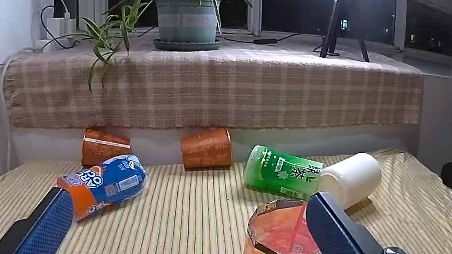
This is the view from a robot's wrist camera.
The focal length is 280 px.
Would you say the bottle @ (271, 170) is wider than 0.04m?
yes
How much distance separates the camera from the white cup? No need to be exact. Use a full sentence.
The camera sees the white cup at a depth of 0.34m.
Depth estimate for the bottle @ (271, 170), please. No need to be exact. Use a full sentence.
The range from the camera to the bottle @ (271, 170) is 0.40m.
